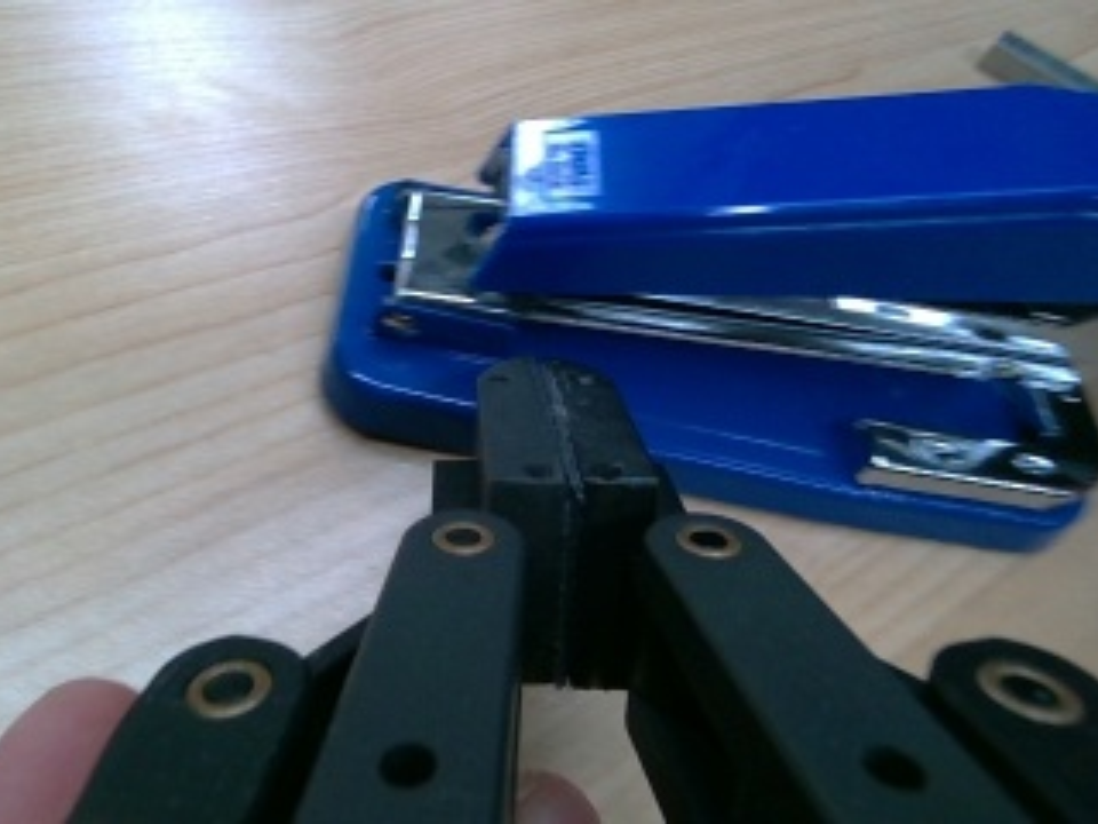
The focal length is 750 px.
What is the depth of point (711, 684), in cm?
5.6
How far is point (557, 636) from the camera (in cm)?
7.7
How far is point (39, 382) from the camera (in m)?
0.113
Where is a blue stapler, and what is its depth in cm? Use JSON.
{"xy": [732, 252], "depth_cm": 9.8}
